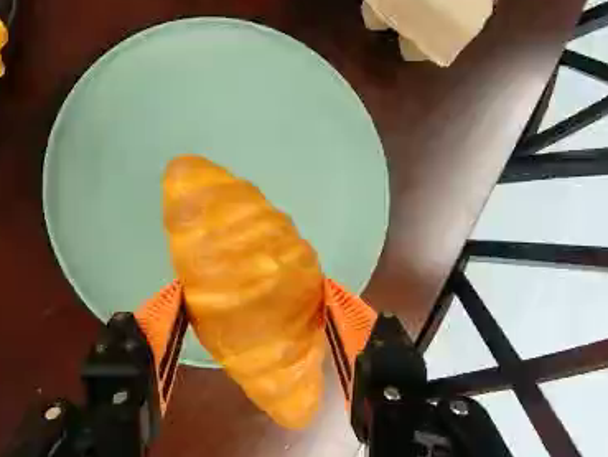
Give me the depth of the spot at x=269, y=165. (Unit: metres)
It's roughly 0.304 m from the lens.
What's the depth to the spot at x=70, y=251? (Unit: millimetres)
238 mm from the camera.
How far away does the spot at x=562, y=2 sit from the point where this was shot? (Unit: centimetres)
Close to 45.1 cm.
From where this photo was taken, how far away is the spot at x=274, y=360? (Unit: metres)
Its depth is about 0.174 m.
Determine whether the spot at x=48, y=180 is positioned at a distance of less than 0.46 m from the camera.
Yep
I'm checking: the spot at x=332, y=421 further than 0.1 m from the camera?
Yep
